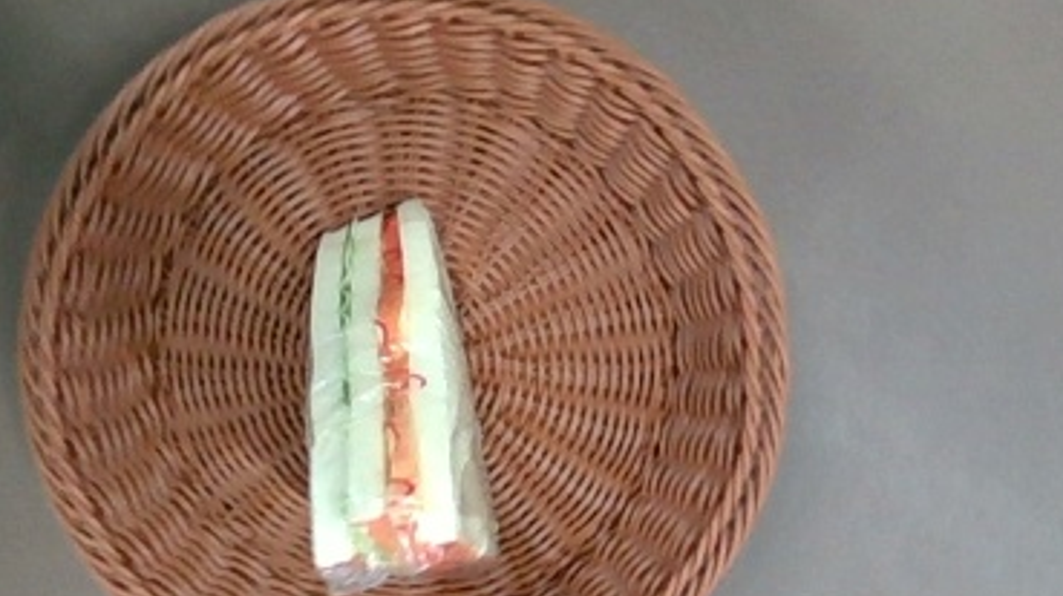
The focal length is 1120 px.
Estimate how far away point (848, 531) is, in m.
0.489
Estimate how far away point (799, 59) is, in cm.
45.6
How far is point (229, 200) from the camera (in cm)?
45.4
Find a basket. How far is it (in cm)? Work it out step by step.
Position in the image: (606, 240)
Edges: (21, 357), (785, 357)
Size in the image = 785 - 21 = 764 px
True size ≈ 29.0 cm
Depth = focal length × true size / size in the image = 1120 × 29.0 / 764 = 42.5 cm
